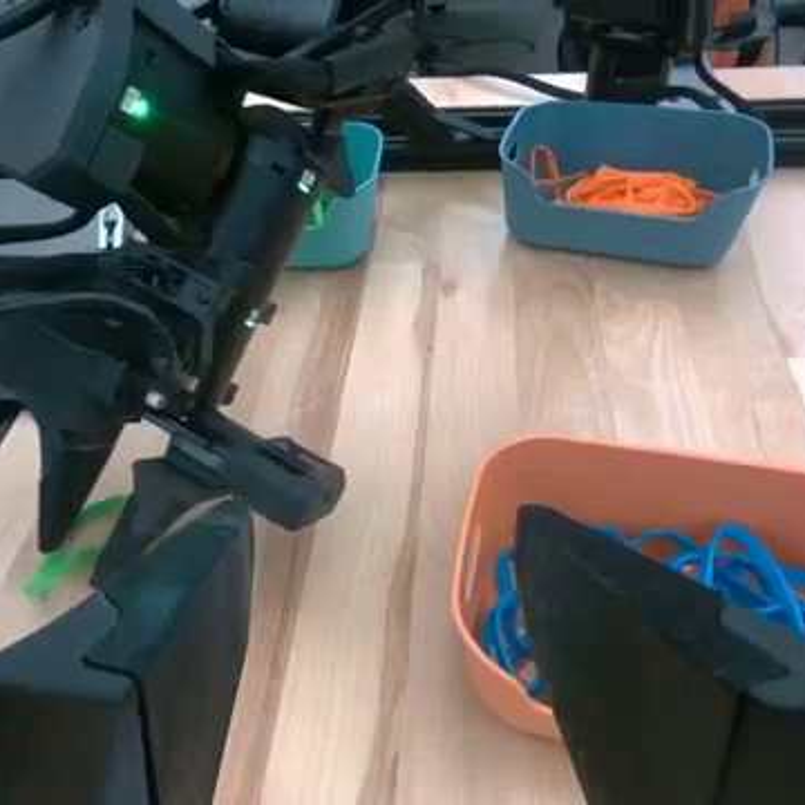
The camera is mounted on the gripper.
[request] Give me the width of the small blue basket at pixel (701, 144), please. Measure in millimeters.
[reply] 144 millimeters
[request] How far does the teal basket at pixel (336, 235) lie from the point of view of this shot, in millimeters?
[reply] 463 millimeters
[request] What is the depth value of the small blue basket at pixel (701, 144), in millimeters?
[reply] 468 millimeters
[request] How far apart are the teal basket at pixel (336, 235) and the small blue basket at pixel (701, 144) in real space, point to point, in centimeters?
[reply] 24.5 centimeters
